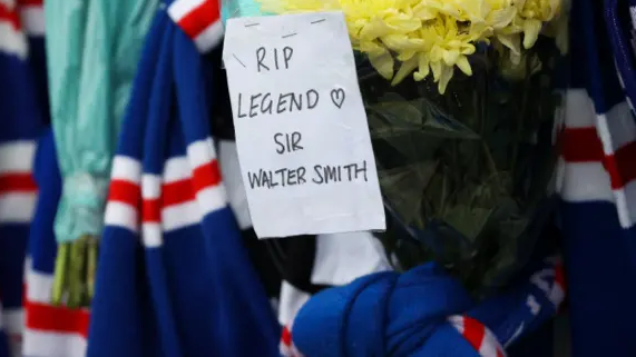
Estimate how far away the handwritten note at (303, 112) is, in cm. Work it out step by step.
Edge pixels: (280, 16), (320, 235)
True span: about 14.1 cm
Span in pixels = sqrt((320 - 280)^2 + (235 - 16)^2) = 223 px
Focal length: about 2220 px
Distance from the camera = focal length * true span / span in pixels = 2220 * 14.1 / 223 = 140.4 cm
